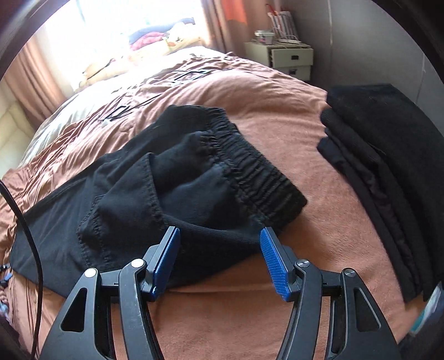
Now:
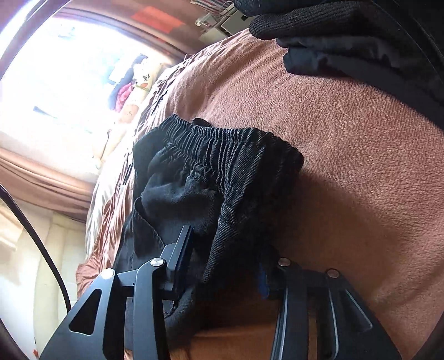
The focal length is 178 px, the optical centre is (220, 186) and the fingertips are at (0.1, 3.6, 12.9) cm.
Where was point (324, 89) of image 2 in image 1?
[330, 173]
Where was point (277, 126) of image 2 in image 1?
[294, 175]
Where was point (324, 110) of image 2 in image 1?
[324, 185]
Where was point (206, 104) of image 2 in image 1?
[242, 116]
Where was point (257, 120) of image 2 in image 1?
[283, 161]
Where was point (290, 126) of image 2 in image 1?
[302, 180]
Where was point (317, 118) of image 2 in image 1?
[319, 186]
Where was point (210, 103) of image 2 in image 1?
[246, 119]
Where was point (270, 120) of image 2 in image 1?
[292, 168]
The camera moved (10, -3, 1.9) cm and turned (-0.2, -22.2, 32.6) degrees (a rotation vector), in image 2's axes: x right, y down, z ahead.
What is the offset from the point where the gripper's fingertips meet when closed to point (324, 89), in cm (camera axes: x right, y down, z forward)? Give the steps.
In image 1: (330, 173)
Lens distortion: too large to triangulate
Estimated depth ~ 11.5 cm
Right of the camera ~ 9.0 cm
Down from the camera ~ -8.4 cm
Offset = (right, down, depth) - fingertips = (9.0, -8.4, 11.5) - (0.1, 3.6, 12.9) = (8.9, -12.0, -1.4) cm
If I closed now, would that point be between the fingertips? no
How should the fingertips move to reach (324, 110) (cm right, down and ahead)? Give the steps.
In image 1: (324, 185)
Lens distortion: too large to triangulate
Estimated depth ~ 11.3 cm
Right of the camera ~ 8.3 cm
Down from the camera ~ -6.0 cm
Offset = (right, down, depth) - fingertips = (8.3, -6.0, 11.3) - (0.1, 3.6, 12.9) = (8.2, -9.6, -1.6) cm
If I closed now, would that point be between the fingertips? no
